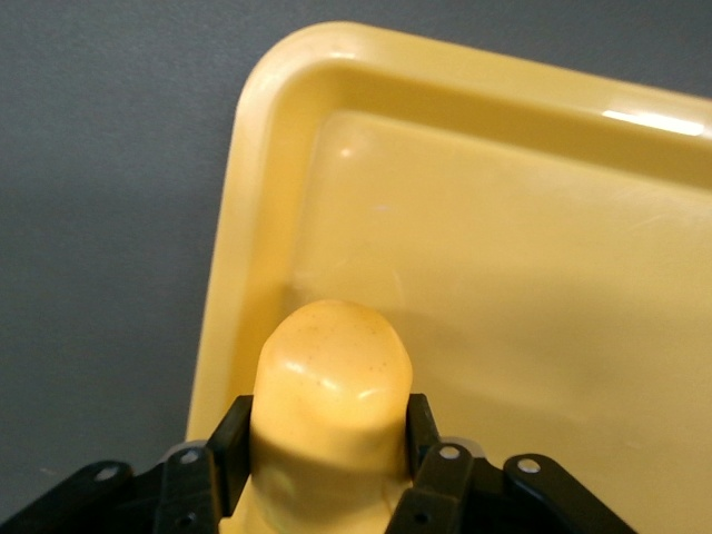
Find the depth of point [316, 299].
Approx. 19.2 cm.
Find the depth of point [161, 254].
Approx. 19.7 cm.
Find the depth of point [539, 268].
Approx. 18.2 cm.
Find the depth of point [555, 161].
Approx. 17.4 cm.
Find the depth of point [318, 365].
Approx. 13.8 cm.
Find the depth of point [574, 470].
Approx. 19.8 cm.
